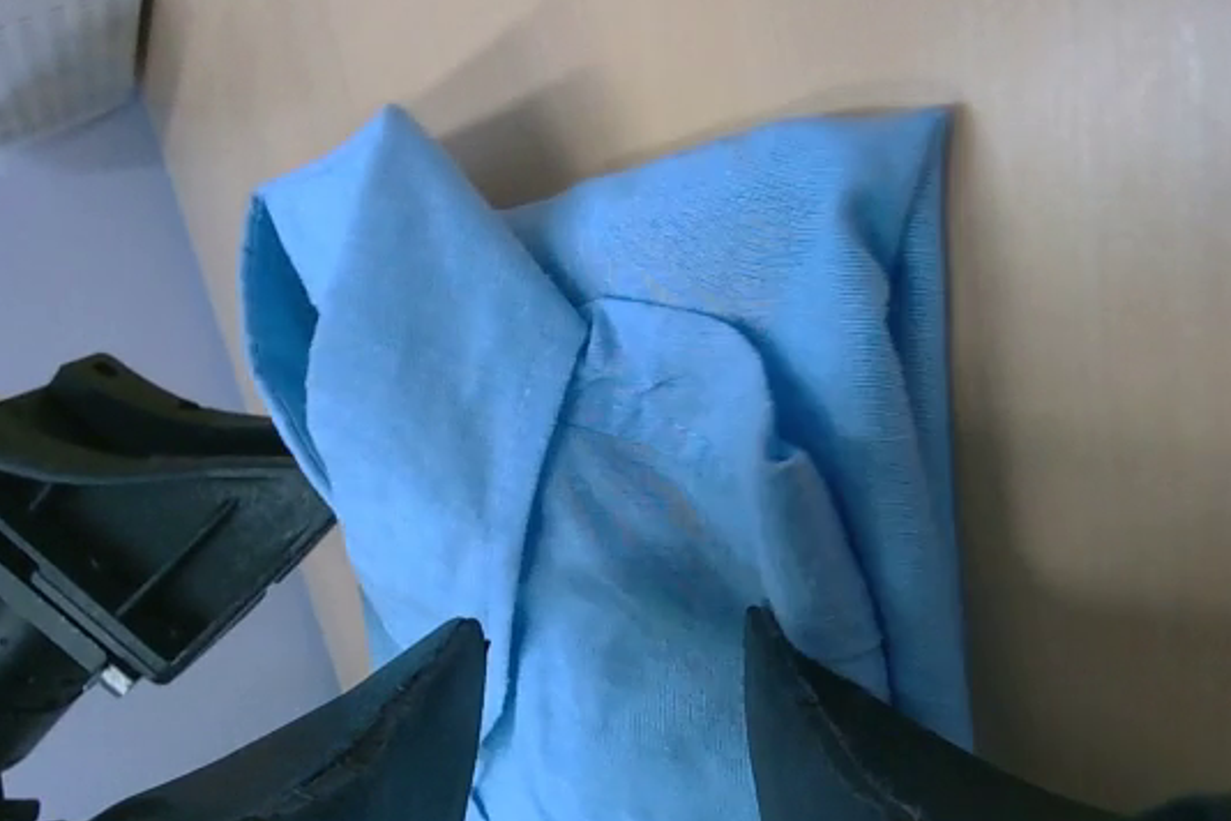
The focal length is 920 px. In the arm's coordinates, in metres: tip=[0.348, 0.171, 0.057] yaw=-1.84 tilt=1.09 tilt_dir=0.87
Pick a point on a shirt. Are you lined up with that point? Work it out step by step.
Shirt: pixel (665, 441)
Going straight down, the gripper lands at: (642, 624)
Offset right in the picture ≈ -0.002 m
Offset up in the picture ≈ 0.031 m
Picture right, in the arm's axes = (cos(yaw), sin(yaw)) = (cos(-1.84), sin(-1.84)) = (-0.266, -0.964)
Picture up, in the arm's axes = (-sin(yaw), cos(yaw)) = (0.964, -0.266)
Move = offset right · picture right + offset up · picture up = -0.002 · (-0.266, -0.964) + 0.031 · (0.964, -0.266) = (0.030, -0.006) m
New position = tip + move = (0.348, 0.171) + (0.030, -0.006) = (0.378, 0.165) m
Distance to move = √(0.030² + (-0.006)²) = 0.031 m
Lined up (within 0.02 m)? 0.031 ≥ 0.02, so no
